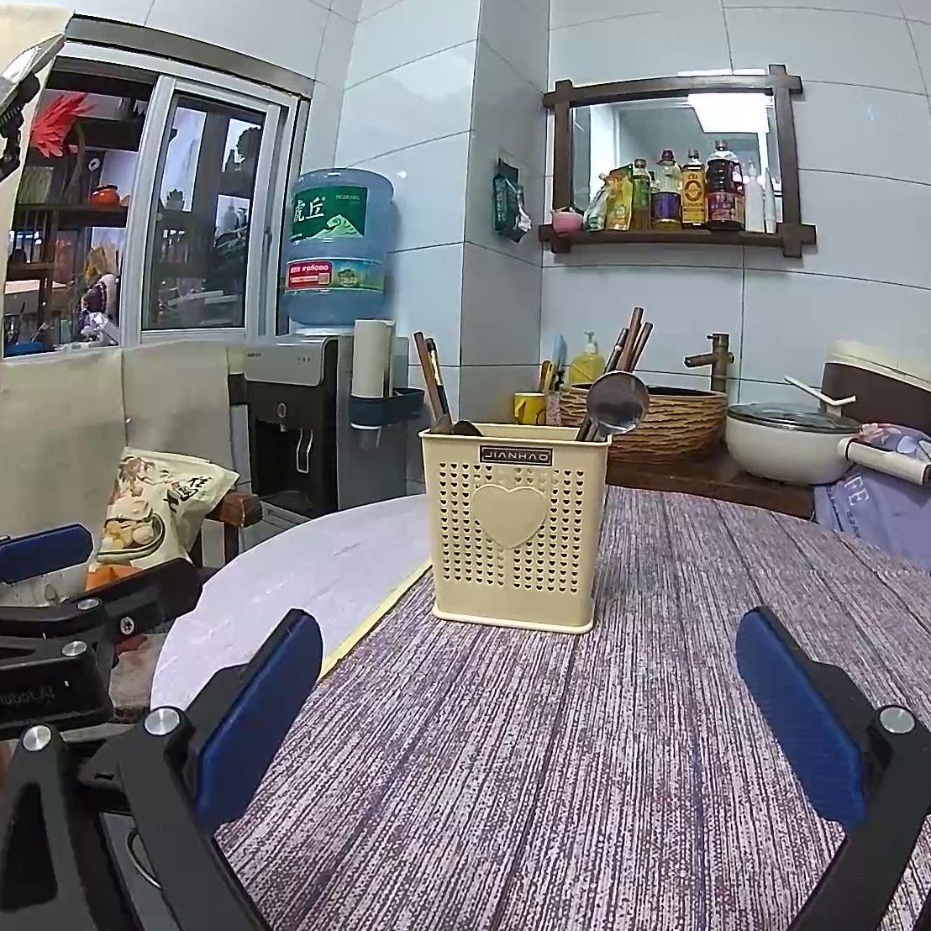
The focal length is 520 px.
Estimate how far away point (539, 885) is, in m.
0.169
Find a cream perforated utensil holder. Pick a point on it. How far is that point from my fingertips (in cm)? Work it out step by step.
Where the fingertips would meet: pixel (531, 603), depth ≈ 12.9 cm
Cream perforated utensil holder: pixel (516, 497), depth ≈ 38.0 cm
Ahead = object depth − fingertip depth = 38.0 − 12.9 = 25.1 cm
Right of the fingertips ≈ -0.9 cm
Down from the fingertips ≈ -1.0 cm
Total distance = √(ahead² + right² + down²) = √(25.1² + (-0.9)² + (-1.0)²) = 25.1 cm
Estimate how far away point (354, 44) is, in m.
1.201
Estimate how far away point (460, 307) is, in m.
1.173
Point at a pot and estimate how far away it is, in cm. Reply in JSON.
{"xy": [786, 444], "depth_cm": 83.7}
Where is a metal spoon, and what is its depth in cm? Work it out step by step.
Pixel: (618, 398)
Edges: (586, 407), (649, 399)
Apparent size = √((649 − 586)² + (407 − 399)²) = 64 px
True size ≈ 4.7 cm
Depth = focal length × true size ÷ apparent size = 520 × 4.7 ÷ 64 = 38.2 cm
